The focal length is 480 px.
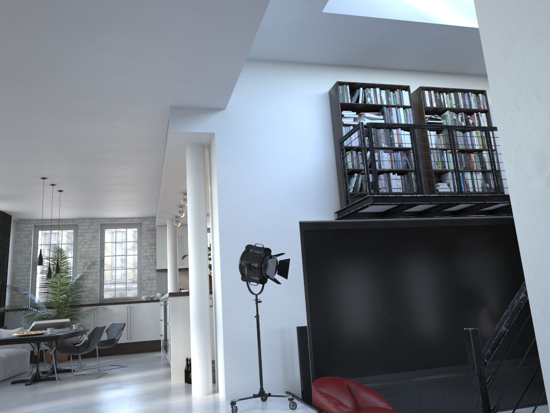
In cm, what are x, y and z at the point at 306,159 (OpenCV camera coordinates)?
(39, -35, 596)

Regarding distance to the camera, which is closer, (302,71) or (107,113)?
(107,113)

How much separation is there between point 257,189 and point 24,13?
9.76 ft

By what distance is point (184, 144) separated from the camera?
6097 millimetres

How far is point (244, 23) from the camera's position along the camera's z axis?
13.4 feet

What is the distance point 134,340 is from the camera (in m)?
11.1

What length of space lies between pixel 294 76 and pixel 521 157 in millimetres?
5311

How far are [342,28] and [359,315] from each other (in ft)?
11.2

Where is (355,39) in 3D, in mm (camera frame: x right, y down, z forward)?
(983, -1795, 5786)

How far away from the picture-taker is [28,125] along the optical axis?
592 centimetres

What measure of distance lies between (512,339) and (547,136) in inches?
243

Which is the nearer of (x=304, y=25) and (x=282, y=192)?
(x=304, y=25)

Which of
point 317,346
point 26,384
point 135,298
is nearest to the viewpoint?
point 317,346

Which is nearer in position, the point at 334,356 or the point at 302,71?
the point at 334,356

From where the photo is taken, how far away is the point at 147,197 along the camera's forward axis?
1020cm

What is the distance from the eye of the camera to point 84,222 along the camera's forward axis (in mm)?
11984

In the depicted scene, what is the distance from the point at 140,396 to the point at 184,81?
3.69m

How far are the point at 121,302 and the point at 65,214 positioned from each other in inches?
97.6

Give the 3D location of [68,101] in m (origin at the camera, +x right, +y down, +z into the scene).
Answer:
(-2.31, -0.96, 5.33)

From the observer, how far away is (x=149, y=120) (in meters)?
6.02

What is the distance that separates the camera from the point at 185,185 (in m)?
8.13

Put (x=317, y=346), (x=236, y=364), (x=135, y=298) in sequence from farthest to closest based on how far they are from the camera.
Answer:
(x=135, y=298) → (x=317, y=346) → (x=236, y=364)

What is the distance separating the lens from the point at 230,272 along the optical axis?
5.38 meters
